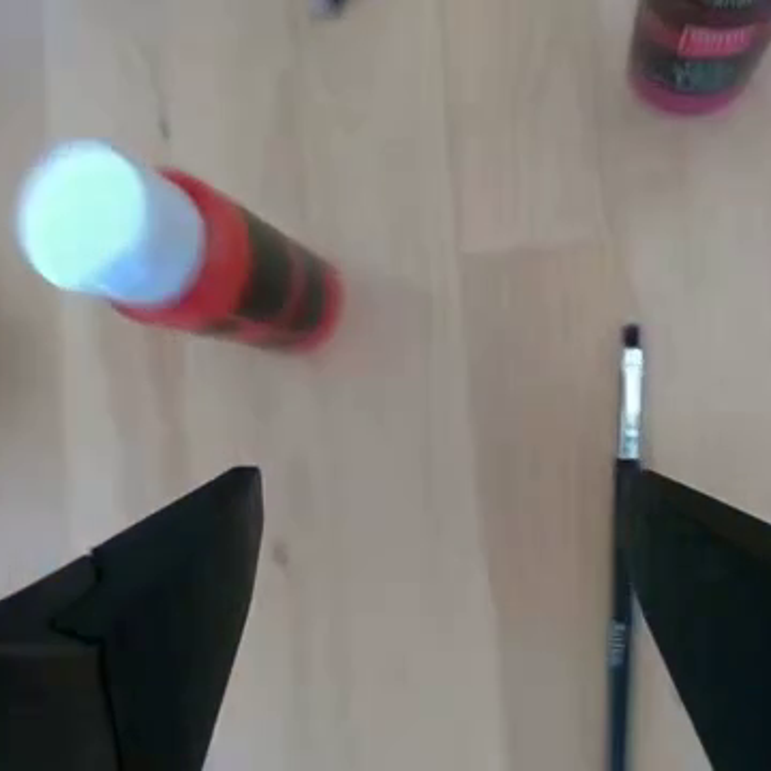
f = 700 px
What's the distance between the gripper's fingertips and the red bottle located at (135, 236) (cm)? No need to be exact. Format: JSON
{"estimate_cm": 7}
